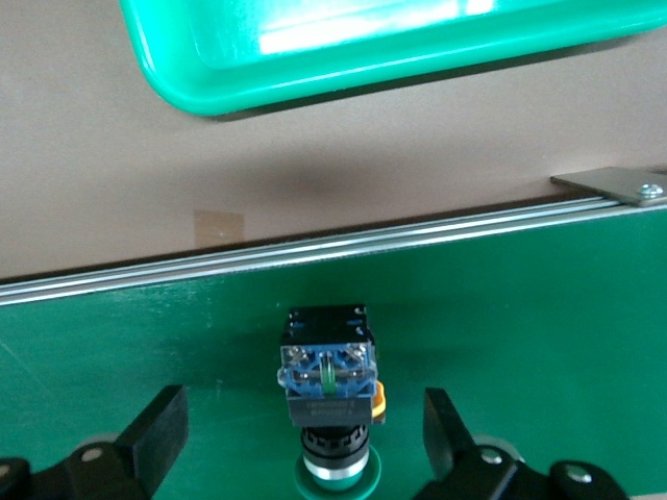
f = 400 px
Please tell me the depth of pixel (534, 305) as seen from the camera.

6.6 in.

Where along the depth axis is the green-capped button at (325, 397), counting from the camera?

5.5 in.

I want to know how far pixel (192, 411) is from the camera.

7.5 in.

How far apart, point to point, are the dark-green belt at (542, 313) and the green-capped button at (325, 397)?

3.8 in.

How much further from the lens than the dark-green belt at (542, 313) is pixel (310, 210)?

2.4 in.

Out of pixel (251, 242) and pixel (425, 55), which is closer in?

Pixel (425, 55).

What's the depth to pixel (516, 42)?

6.9 in.

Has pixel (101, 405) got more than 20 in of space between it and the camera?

Nope.

